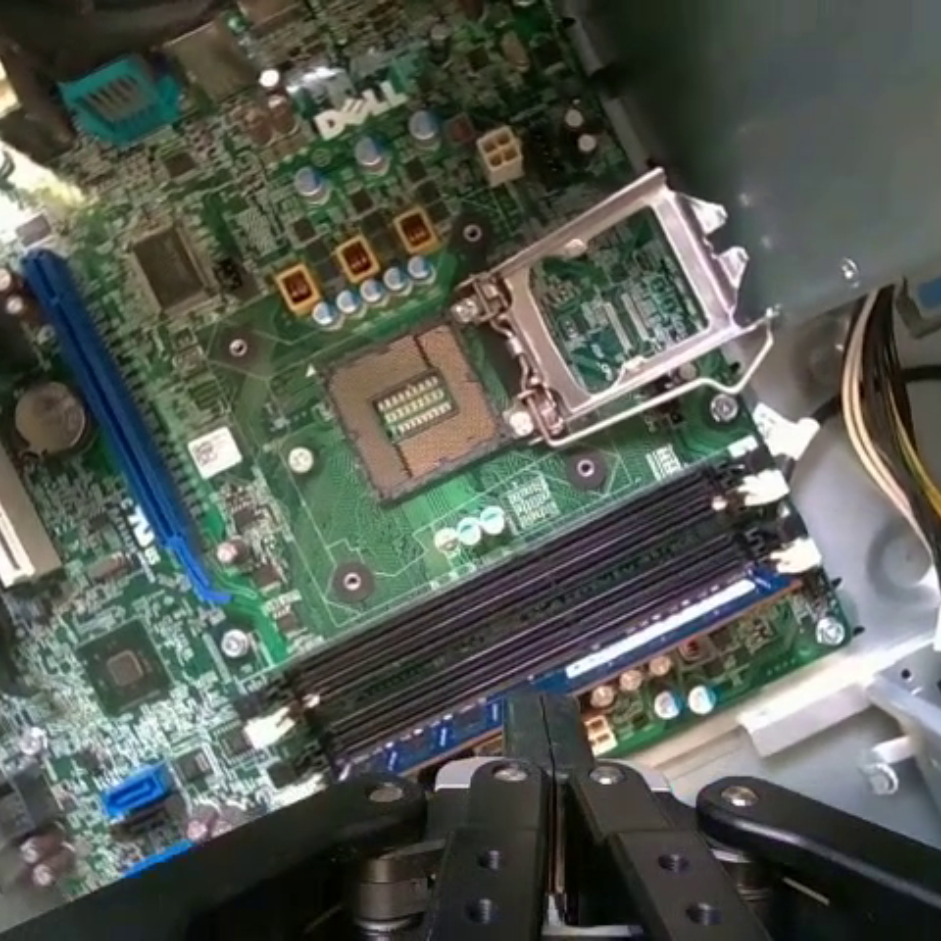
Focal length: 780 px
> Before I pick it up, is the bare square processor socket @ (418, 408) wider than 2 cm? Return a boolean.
True
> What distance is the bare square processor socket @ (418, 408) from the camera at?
About 0.22 m
